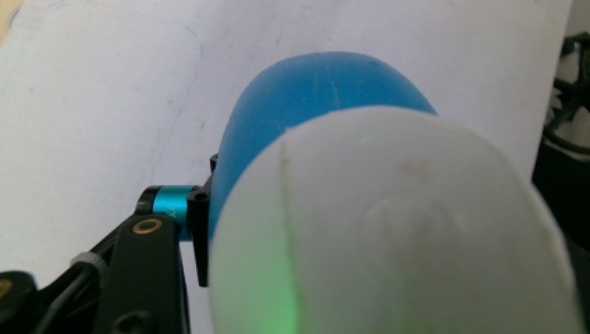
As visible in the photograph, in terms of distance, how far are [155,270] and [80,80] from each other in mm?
297

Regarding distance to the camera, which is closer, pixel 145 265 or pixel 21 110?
pixel 145 265

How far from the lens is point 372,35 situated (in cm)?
27.2

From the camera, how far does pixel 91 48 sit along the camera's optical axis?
0.291 meters

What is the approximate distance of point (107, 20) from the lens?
0.968 feet

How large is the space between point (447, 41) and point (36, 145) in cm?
38.5

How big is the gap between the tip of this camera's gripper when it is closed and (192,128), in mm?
189

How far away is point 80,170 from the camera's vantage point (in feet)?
0.880

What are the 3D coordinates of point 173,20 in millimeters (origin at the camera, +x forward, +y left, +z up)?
(290, 117, 142)

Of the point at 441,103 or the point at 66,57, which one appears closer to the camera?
the point at 441,103

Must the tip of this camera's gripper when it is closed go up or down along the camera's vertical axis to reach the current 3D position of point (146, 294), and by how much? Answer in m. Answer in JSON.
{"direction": "down", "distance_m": 0.019}

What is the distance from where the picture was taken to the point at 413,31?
0.886 ft

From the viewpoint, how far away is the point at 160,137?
0.269 m

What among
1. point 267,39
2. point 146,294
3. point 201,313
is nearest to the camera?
point 146,294

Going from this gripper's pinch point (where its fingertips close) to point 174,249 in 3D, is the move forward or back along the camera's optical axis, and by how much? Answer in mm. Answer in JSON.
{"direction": "back", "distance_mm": 37}

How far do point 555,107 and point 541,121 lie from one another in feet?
2.778

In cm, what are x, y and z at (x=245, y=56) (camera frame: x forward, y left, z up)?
(27.7, 4.4, 10.1)

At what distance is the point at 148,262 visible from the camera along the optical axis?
2.76 inches

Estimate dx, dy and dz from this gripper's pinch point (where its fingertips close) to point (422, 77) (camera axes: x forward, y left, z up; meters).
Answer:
(0.149, -0.102, 0.084)

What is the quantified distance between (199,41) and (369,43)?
0.518ft

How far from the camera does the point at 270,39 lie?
279 millimetres

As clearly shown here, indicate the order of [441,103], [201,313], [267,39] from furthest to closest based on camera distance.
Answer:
[267,39] > [441,103] > [201,313]

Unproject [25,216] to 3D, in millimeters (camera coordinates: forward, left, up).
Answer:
(264, 237, -45)

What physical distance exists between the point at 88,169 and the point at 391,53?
290 millimetres

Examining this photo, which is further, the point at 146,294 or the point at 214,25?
the point at 214,25

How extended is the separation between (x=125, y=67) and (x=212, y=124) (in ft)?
0.345

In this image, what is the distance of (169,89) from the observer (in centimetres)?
27.7
